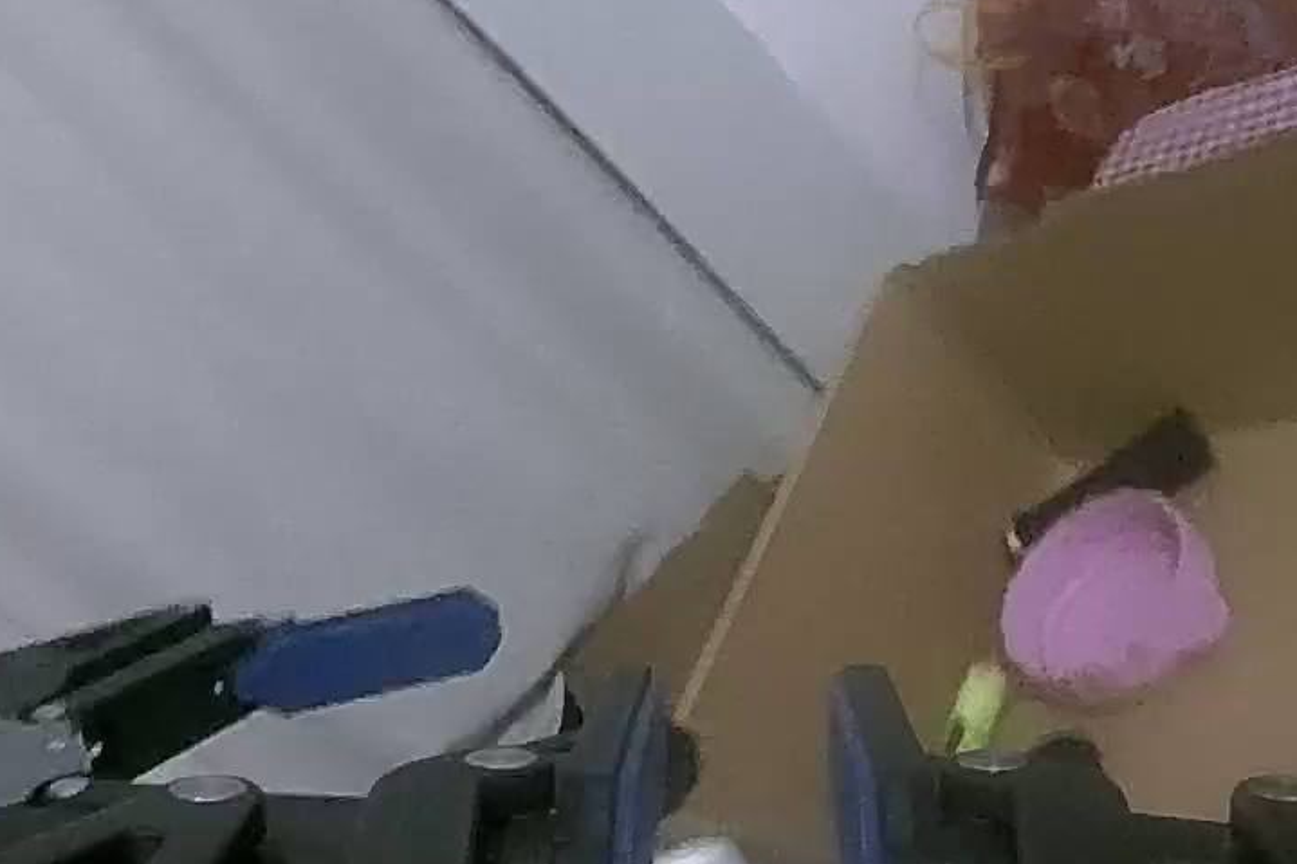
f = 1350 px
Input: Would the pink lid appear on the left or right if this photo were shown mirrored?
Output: left
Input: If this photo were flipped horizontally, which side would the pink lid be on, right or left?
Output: left
